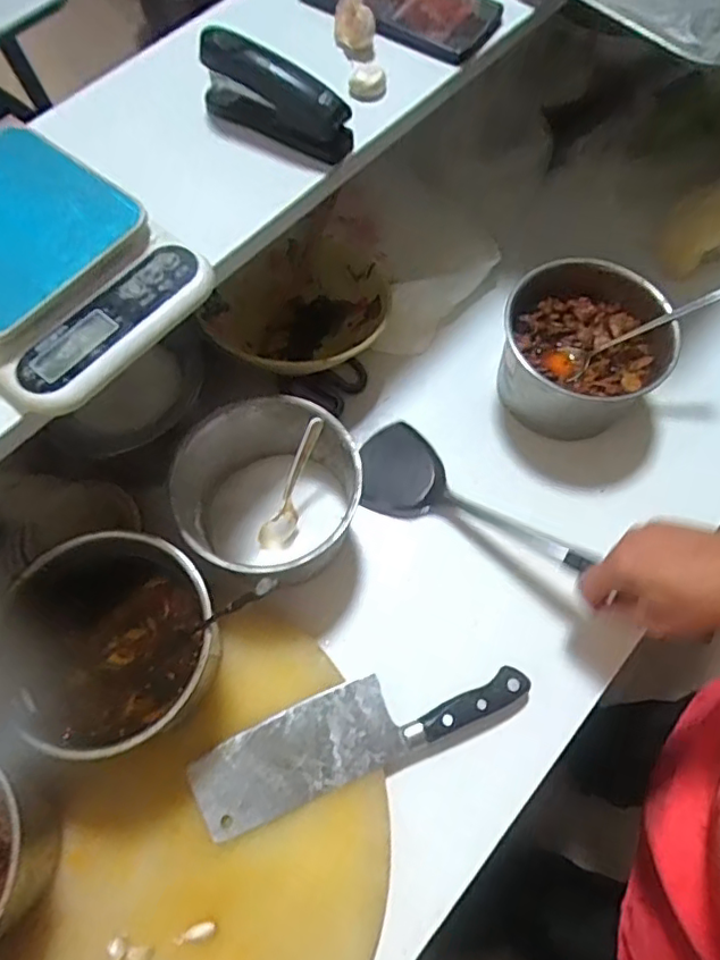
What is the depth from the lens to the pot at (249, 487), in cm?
57.3
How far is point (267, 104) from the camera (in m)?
0.45
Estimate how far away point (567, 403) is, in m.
0.58
